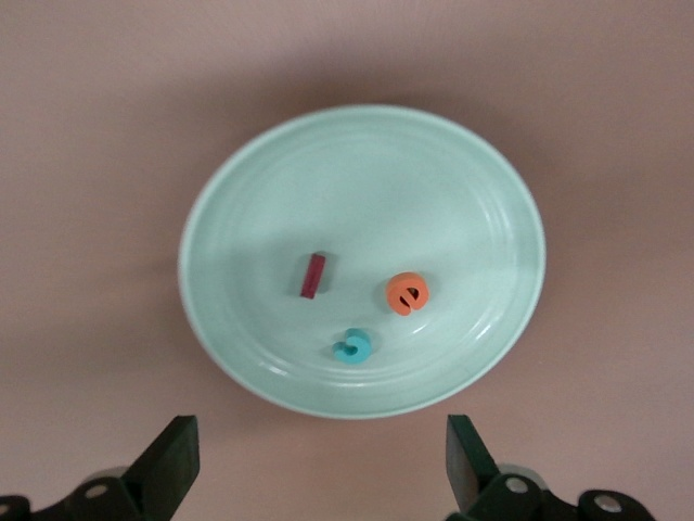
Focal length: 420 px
Prompt: What is the distance between the camera and the green plate at pixel column 260, row 175? Roughly is fine. Reply in plain English.
Response: 21 centimeters or so.

Prompt: What depth does the camera see the surface at column 662, row 253 at? Roughly is fine. Reply in plain English.
Response: About 26 centimeters.

Prompt: Kindly provide the distance between the surface at column 88, row 179 and the green plate at pixel column 260, row 175. Roughly is fine. Reply in plain English.
Response: My estimate is 9 centimeters.

Prompt: Given the surface at column 429, row 373 and the surface at column 313, row 62, return the one closer to the camera. Reply in plain English.
Response: It looks like the surface at column 313, row 62 is nearer.

Prompt: Range to the surface at column 232, row 284? Roughly is fine. Reply in plain English.
Response: It's about 24 centimeters away.

